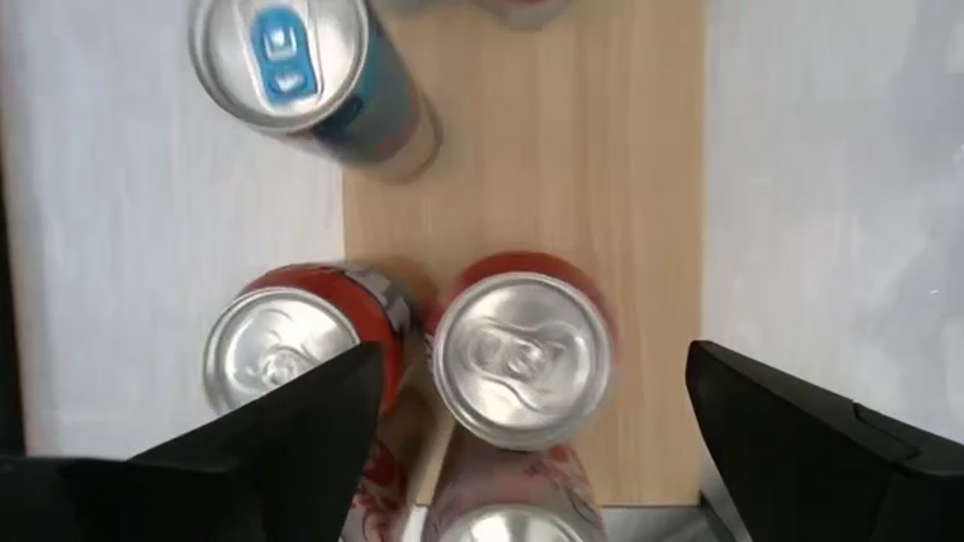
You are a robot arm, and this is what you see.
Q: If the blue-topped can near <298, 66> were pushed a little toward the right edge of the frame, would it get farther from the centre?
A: No
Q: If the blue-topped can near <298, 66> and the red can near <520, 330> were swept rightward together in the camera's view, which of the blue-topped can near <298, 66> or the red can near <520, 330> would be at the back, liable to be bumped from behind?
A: The blue-topped can
